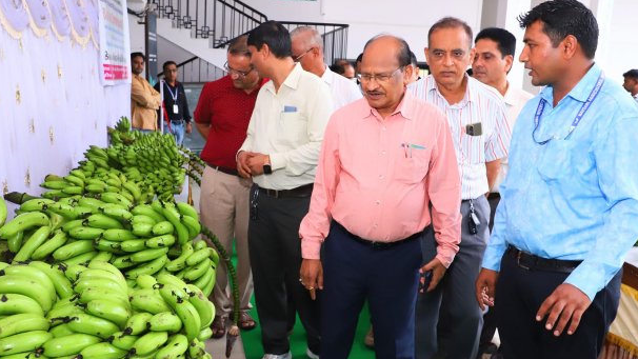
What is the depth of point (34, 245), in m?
1.710
